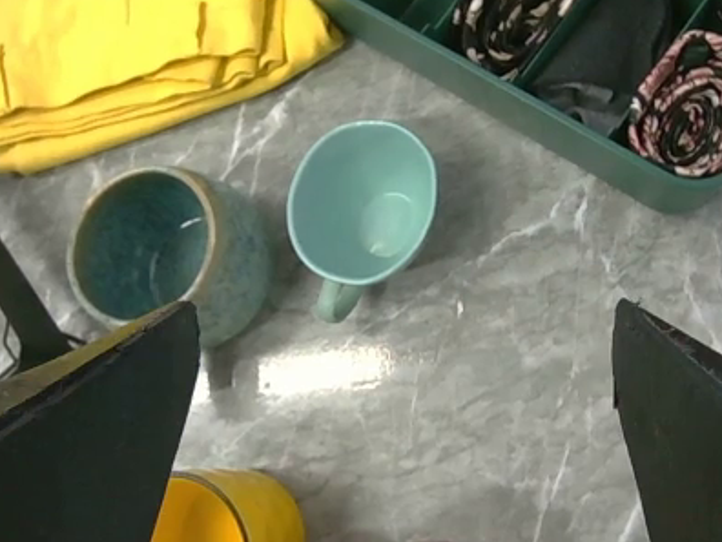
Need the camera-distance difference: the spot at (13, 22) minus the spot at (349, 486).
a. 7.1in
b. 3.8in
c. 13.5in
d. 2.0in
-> b
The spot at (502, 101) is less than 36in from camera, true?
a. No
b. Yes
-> b
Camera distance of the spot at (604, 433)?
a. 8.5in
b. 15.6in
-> b
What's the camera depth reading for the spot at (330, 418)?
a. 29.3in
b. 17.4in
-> b
